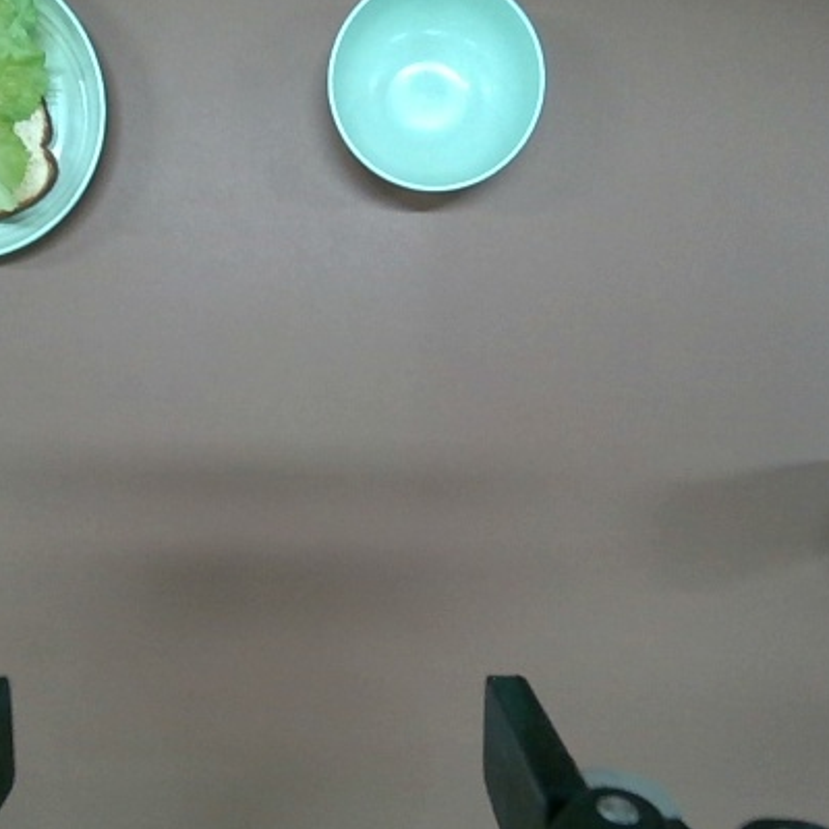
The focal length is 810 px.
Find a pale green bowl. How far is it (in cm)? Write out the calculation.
Location: (434, 75)
Edge pixels: (328, 79), (544, 79)
Size in the image = 544 - 328 = 216 px
Physical size ≈ 13.5 cm
Depth = focal length * physical size / size in the image = 810 * 13.5 / 216 = 50.6 cm
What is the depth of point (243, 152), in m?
0.552
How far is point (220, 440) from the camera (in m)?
0.575
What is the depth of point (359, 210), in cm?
55.7
